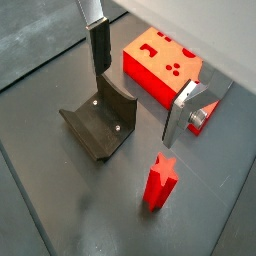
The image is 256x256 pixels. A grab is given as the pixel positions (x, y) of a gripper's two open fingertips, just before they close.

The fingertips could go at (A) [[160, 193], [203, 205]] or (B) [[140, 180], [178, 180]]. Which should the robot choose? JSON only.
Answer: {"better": "B", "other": "finger_hits_object"}

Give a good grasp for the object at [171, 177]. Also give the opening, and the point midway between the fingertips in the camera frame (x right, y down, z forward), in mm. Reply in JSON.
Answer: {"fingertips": [[143, 168], [179, 195]], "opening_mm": 56, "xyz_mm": [51, 57, 221]}

